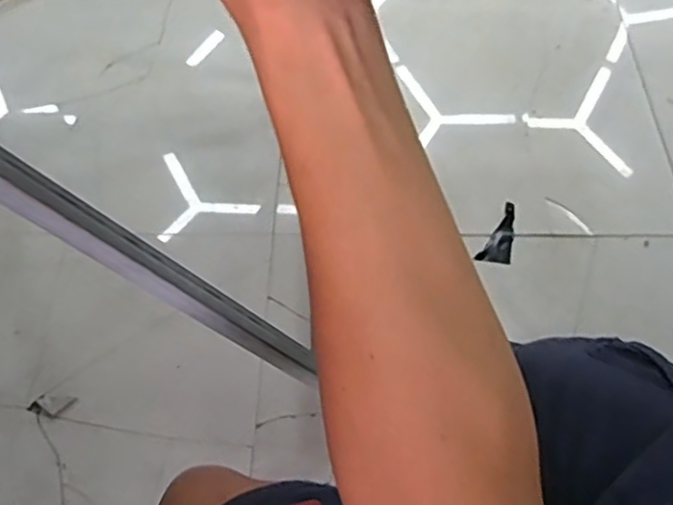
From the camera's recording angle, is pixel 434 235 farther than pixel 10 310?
No

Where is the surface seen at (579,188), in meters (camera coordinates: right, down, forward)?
(0.362, -0.094, 1.027)

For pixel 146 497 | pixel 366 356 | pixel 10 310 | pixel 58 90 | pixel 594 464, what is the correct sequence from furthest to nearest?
pixel 58 90, pixel 10 310, pixel 146 497, pixel 594 464, pixel 366 356

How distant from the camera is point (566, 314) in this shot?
891 mm

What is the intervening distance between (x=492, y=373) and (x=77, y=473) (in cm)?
68.5

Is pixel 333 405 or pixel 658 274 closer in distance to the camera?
pixel 333 405

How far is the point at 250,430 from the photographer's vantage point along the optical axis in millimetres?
809

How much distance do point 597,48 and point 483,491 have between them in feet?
3.79

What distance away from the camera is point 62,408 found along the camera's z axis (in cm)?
83.0

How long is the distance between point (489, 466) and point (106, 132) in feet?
3.40

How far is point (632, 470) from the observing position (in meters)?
0.52

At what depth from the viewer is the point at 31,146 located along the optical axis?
1.06m

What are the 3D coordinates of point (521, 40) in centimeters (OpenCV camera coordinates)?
(33.1, -37.7, 124.6)

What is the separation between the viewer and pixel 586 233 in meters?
0.98

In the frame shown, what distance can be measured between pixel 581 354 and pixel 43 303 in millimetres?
685

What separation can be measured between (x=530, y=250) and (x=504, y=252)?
0.04 m

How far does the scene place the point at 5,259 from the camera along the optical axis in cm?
95.1

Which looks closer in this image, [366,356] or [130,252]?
[366,356]

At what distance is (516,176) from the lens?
1.04 meters

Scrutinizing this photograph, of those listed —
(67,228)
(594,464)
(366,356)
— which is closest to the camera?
(366,356)

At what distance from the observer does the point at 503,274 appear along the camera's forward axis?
934 millimetres

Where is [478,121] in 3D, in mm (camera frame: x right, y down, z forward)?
(233, -212, 1129)

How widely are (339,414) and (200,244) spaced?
0.73m
